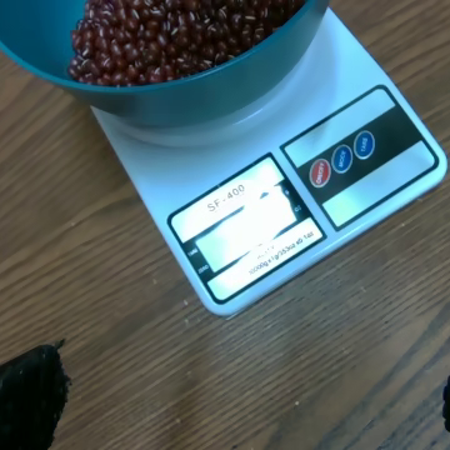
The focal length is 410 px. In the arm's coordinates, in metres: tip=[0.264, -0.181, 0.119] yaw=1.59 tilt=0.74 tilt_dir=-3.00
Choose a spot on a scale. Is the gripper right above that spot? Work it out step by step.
Scale: at (266, 183)
Where the gripper would land: (289, 355)
Error right in the image ~ -0.010 m
Error up in the image ~ 0.088 m
Image right, in the arm's axes = (cos(yaw), sin(yaw)) = (cos(1.59), sin(1.59)) = (-0.019, 1.000)
Image up, in the arm's axes = (-sin(yaw), cos(yaw)) = (-1.000, -0.019)
Move = error right * image right + error up * image up = -0.010 * (-0.019, 1.000) + 0.088 * (-1.000, -0.019) = (-0.088, -0.012) m
Target = tip + move = (0.264, -0.181) + (-0.088, -0.012) = (0.176, -0.193) m
Distance to move = sqrt((-0.088)**2 + (-0.012)**2) = 0.089 m
Lined up (within 0.02 m)? 0.089 >= 0.02, so no
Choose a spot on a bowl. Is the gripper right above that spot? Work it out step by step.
Bowl: at (28, 25)
Where the gripper would land: (289, 355)
Error right in the image ~ -0.117 m
Error up in the image ~ 0.148 m
Image right, in the arm's axes = (cos(yaw), sin(yaw)) = (cos(1.59), sin(1.59)) = (-0.019, 1.000)
Image up, in the arm's axes = (-sin(yaw), cos(yaw)) = (-1.000, -0.019)
Move = error right * image right + error up * image up = -0.117 * (-0.019, 1.000) + 0.148 * (-1.000, -0.019) = (-0.146, -0.120) m
Target = tip + move = (0.264, -0.181) + (-0.146, -0.120) = (0.118, -0.301) m
Distance to move = sqrt((-0.146)**2 + (-0.120)**2) = 0.189 m
Lined up (within 0.02 m)? 0.189 >= 0.02, so no
